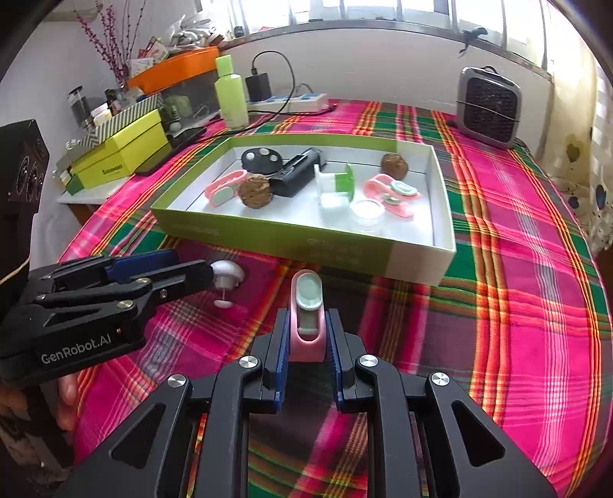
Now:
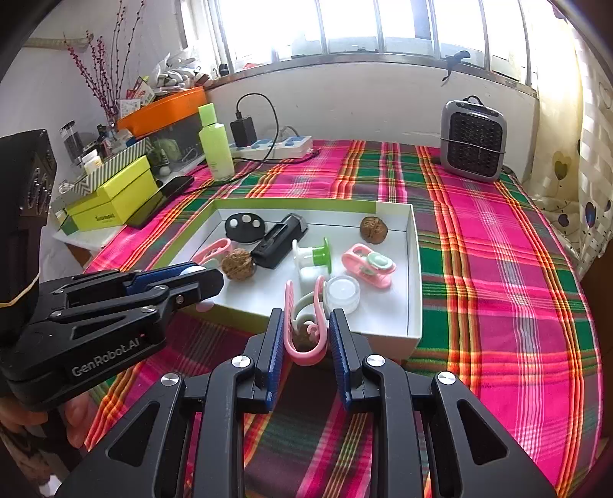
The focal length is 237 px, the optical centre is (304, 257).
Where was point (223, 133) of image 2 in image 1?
[239, 83]
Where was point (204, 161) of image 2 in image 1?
[216, 116]
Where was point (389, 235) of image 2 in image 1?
[409, 174]
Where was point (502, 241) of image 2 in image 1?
[519, 197]
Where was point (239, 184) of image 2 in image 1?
[254, 131]
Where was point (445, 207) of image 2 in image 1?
[462, 160]
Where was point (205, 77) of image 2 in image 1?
[220, 37]
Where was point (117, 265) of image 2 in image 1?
[123, 208]
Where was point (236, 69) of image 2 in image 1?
[251, 31]
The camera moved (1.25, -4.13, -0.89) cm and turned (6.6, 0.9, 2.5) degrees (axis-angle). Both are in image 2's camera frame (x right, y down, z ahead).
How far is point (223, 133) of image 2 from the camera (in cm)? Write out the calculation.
Same point in image 1: (239, 83)
Lens distortion: too large to triangulate
Depth by eye ≈ 36.9 cm
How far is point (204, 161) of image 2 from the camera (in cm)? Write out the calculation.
Same point in image 1: (216, 116)
Lens distortion: too large to triangulate
Depth by eye ≈ 55.7 cm
